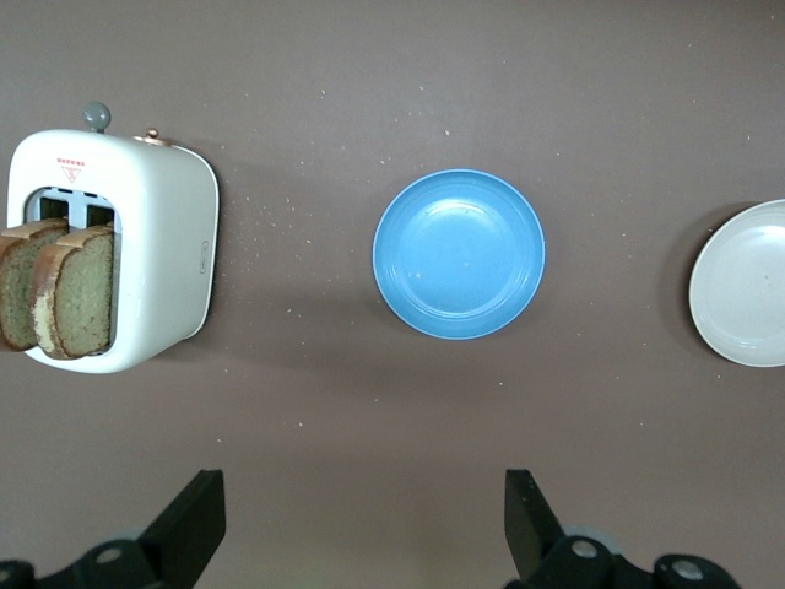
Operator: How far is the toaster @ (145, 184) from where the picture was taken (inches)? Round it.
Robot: around 16 in
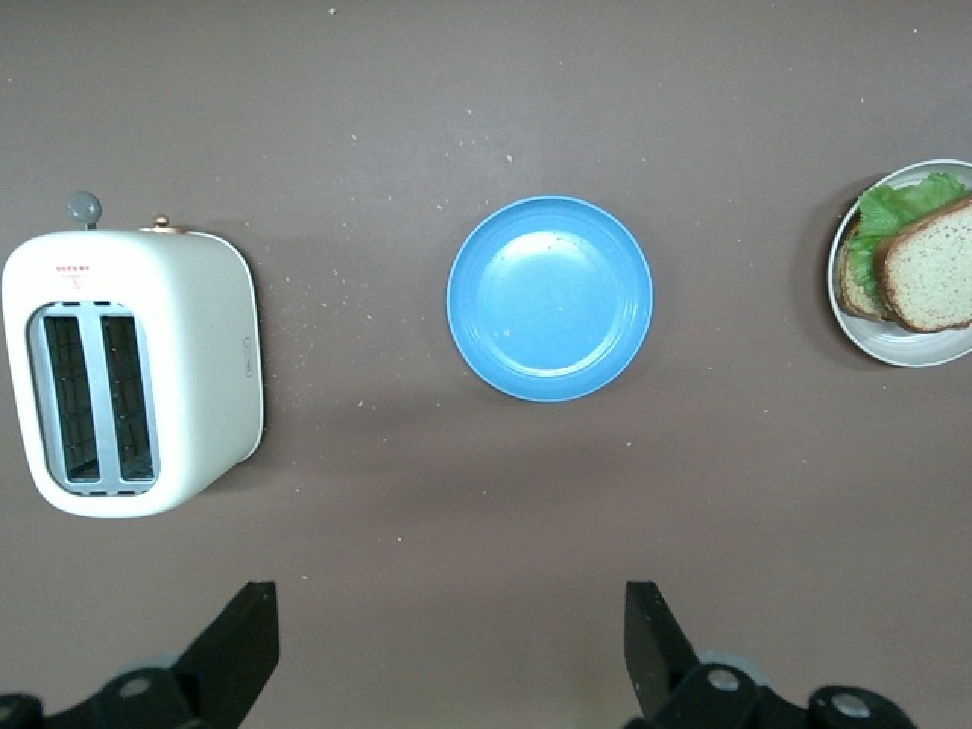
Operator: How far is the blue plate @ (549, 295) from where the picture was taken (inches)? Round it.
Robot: around 23 in
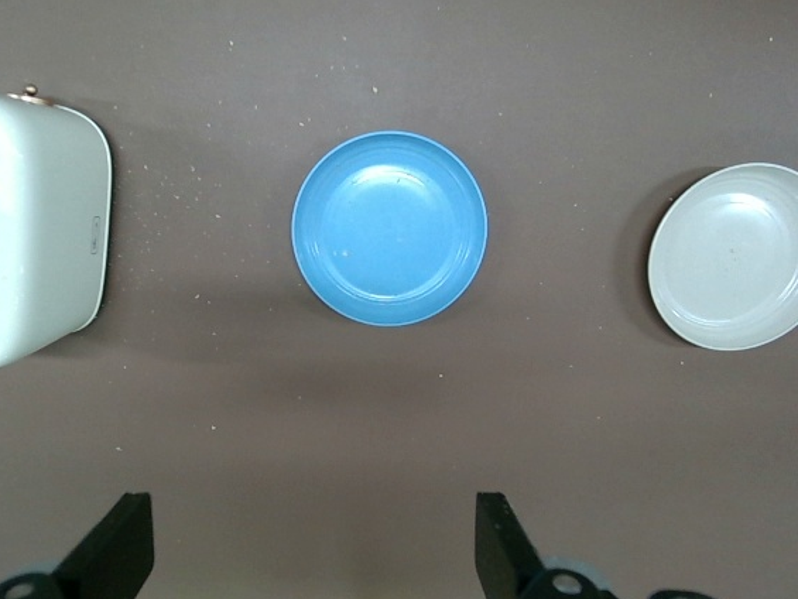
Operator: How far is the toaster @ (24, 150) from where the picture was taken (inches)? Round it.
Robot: around 16 in
